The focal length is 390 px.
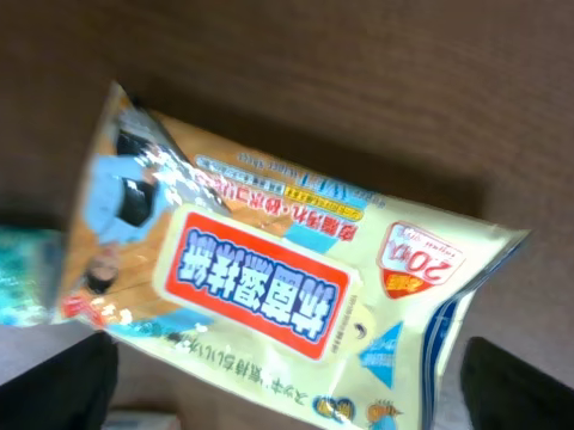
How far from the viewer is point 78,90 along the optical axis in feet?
0.727

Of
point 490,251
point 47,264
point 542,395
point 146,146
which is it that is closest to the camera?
point 542,395

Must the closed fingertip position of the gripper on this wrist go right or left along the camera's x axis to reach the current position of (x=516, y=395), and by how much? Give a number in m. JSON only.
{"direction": "right", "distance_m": 0.044}

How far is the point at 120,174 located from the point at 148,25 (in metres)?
0.087

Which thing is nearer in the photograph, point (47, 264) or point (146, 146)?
point (146, 146)

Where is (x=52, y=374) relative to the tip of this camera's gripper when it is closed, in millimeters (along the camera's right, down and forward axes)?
(-43, -5, -24)

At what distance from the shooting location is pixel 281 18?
20.3 centimetres

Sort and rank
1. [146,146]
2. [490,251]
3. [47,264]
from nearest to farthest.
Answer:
[490,251], [146,146], [47,264]

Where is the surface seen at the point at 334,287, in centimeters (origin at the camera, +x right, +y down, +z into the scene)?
(2.2, 3.3, 17.8)

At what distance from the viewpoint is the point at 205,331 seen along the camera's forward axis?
0.626 ft

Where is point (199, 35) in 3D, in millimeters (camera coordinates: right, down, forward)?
(-48, -98, 209)

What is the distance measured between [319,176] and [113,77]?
0.441 feet

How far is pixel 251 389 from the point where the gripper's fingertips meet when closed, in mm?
110

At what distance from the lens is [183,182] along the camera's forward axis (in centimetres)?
18.8

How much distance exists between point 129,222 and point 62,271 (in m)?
0.072

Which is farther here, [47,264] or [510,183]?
[47,264]

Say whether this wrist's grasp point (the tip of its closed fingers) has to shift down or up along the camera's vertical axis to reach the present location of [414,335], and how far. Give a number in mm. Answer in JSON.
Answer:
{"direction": "down", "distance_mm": 21}

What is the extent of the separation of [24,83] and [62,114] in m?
0.031

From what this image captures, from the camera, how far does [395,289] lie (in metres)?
0.177

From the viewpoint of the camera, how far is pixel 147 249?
0.195 metres

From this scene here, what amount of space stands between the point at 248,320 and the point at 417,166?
115mm

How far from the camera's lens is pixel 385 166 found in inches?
7.90

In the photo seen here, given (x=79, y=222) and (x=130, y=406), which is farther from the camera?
(x=130, y=406)

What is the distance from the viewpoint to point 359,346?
179 mm

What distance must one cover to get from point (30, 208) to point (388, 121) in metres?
0.213

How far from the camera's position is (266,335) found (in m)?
0.186

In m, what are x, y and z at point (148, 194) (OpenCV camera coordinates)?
(-0.069, -0.010, 0.194)
